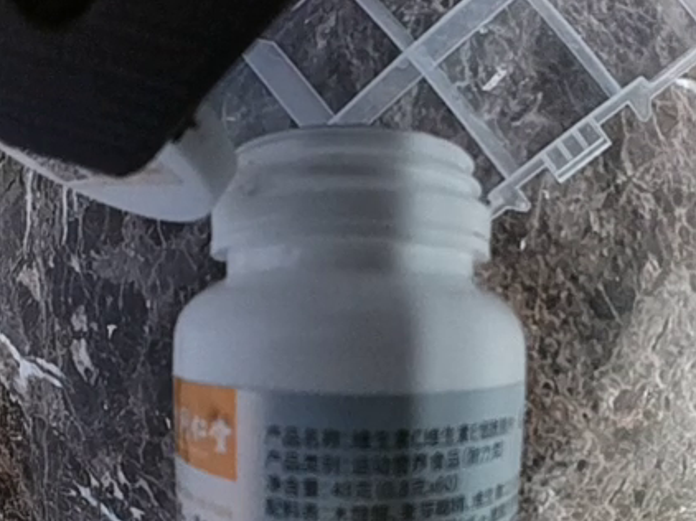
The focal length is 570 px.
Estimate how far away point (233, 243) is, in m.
0.067
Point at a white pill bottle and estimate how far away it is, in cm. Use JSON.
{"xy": [352, 375], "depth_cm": 5.6}
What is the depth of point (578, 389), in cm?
11.5
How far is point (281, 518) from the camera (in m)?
0.056
